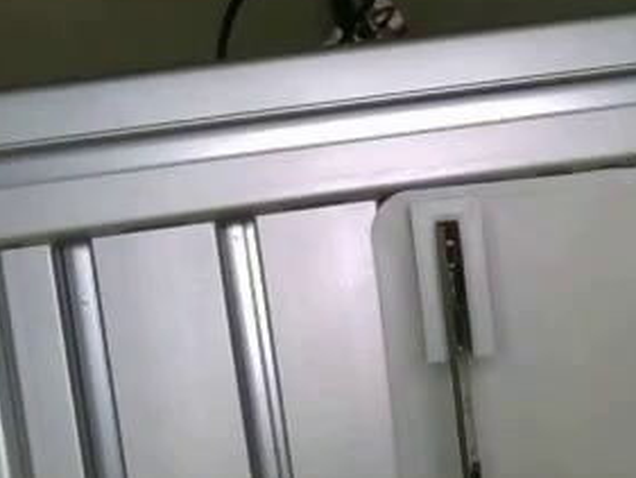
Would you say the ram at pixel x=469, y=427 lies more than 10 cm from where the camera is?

Yes

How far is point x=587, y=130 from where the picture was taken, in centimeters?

21.7 cm

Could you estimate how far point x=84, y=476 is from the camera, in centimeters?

22.4 cm

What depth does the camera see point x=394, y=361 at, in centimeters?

21.4 cm

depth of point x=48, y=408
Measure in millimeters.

226 mm

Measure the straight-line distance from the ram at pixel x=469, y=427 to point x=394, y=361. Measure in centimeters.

2.6 cm

